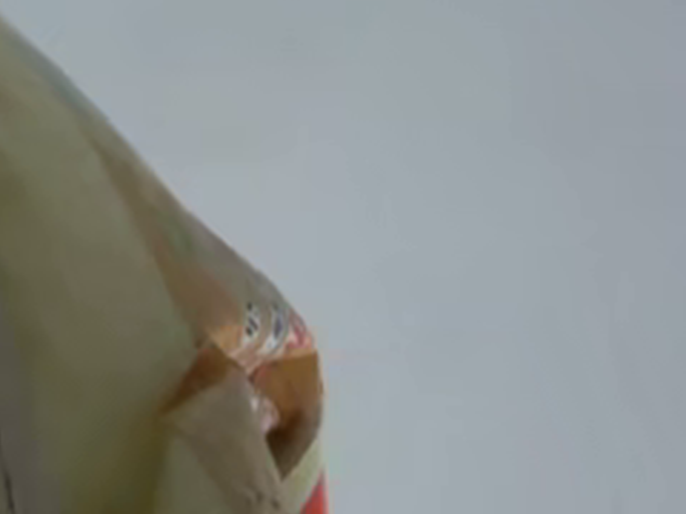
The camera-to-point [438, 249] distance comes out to 27.0cm.
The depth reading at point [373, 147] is 25.4cm.
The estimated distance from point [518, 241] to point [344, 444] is 8.5cm.
